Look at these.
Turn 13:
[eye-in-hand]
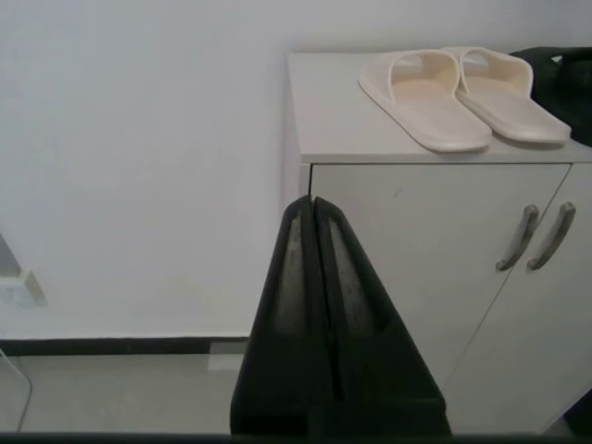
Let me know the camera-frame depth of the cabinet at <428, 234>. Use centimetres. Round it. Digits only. 39
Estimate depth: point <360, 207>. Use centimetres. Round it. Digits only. 36
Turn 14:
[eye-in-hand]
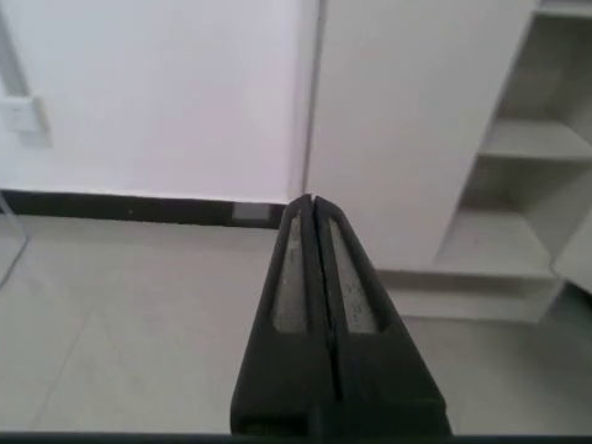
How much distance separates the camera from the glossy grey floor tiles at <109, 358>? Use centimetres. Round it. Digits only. 62
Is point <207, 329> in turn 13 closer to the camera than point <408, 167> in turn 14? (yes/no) no
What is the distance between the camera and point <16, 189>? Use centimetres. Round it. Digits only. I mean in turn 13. 61
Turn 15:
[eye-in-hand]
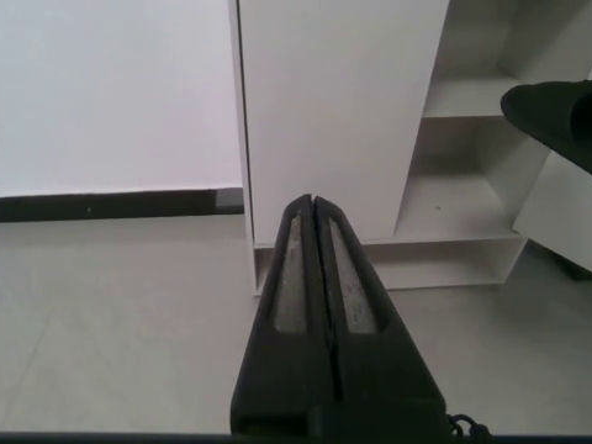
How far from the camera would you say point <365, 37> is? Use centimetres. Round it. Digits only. 44
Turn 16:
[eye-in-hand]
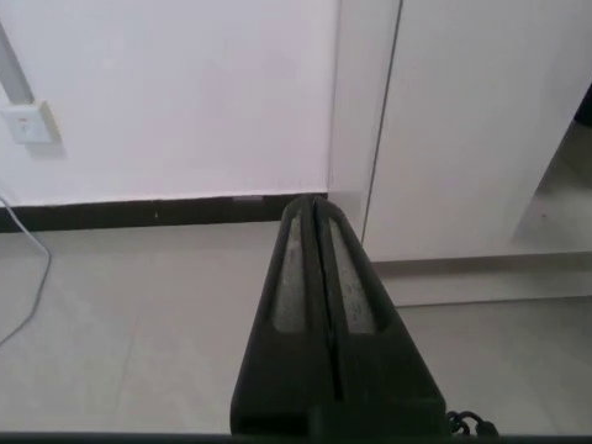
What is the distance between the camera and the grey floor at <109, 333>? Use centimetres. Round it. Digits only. 63
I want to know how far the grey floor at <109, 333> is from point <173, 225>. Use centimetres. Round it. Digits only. 25
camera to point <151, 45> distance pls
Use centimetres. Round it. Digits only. 60
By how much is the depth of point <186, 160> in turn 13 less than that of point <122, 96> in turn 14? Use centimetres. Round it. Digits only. 11
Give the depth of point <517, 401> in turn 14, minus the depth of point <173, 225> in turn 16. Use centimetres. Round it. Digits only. -15
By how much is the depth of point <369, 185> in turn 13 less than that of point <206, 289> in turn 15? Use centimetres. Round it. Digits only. 37
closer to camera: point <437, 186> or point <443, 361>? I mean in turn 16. point <437, 186>
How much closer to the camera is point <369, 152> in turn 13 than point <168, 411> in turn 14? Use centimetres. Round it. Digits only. 24
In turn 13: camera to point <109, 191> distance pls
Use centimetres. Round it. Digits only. 63
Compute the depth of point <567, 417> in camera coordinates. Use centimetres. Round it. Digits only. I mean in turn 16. 57
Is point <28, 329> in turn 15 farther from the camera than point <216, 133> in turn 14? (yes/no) no
